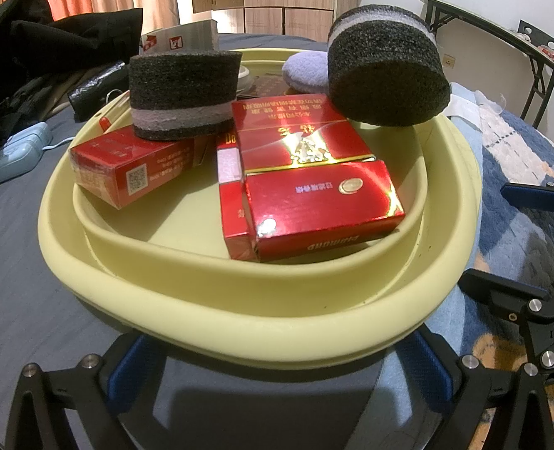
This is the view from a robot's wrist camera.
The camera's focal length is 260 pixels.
Which object, the spot at pixel (366, 241) or the spot at pixel (448, 172), has more distance to the camera?
Answer: spot at pixel (448, 172)
What's the distance to the yellow basin at (266, 306) from the camera position, in mm?
Answer: 91
Checking: how far is the spot at pixel (383, 191) from my camera right now, in mm?
Answer: 90
What's the distance to the spot at pixel (341, 98) from the camera position, in mm?
Answer: 122
From where this photo was taken, how far away is the spot at pixel (483, 284), in mm?
Answer: 94
Tell me the distance from the viewpoint to the spot at pixel (284, 158). Measure in mm.
Answer: 100
Report the depth value at the spot at pixel (425, 367). Measure in mm.
Answer: 74
